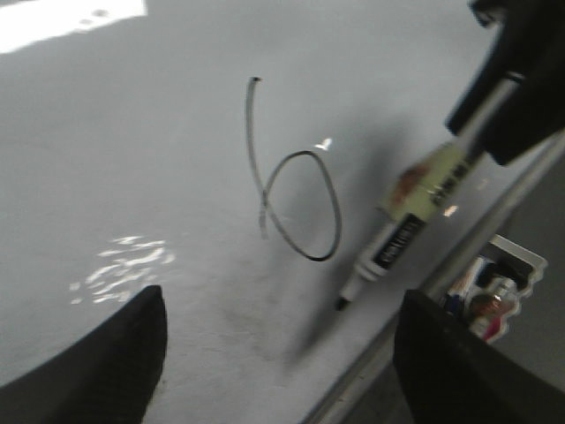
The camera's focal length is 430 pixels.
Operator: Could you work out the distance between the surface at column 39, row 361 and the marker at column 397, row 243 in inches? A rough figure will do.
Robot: 6 inches
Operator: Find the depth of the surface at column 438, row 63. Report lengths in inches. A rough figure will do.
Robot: 15 inches
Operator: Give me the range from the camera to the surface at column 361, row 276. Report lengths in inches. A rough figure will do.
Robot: 8 inches
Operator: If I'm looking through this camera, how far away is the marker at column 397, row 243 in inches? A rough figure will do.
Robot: 8 inches
